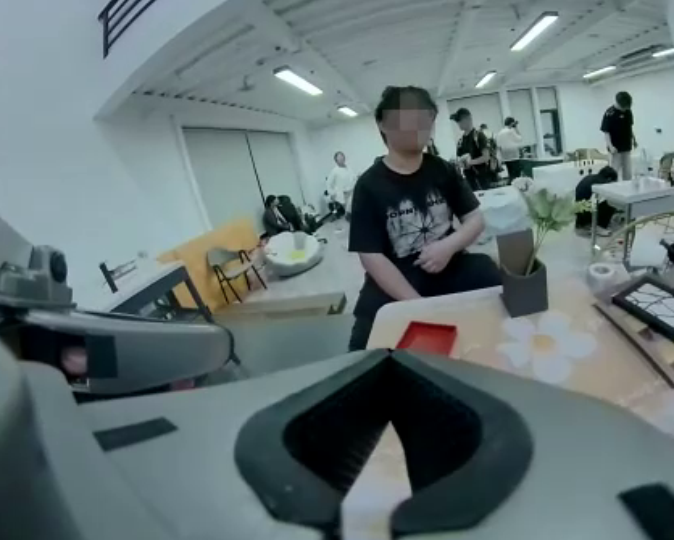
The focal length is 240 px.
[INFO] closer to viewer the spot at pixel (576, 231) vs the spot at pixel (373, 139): the spot at pixel (576, 231)
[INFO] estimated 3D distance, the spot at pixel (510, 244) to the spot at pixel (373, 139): 4.87 m
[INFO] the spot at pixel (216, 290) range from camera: 3.13 m
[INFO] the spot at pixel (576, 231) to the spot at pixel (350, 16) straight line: 3.49 m
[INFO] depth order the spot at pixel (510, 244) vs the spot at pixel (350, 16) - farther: the spot at pixel (350, 16)
